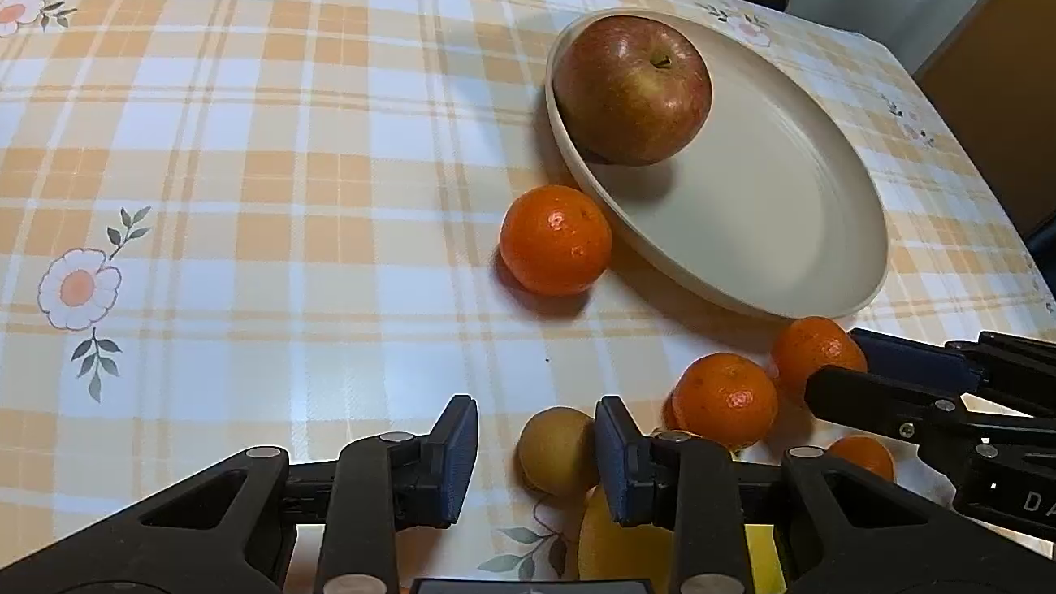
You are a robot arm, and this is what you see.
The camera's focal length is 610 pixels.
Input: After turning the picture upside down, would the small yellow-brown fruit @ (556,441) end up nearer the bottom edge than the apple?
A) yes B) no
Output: B)
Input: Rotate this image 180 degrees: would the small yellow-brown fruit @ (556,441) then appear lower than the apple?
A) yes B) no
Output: B)
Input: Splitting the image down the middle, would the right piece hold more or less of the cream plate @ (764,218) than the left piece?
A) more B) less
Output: A)
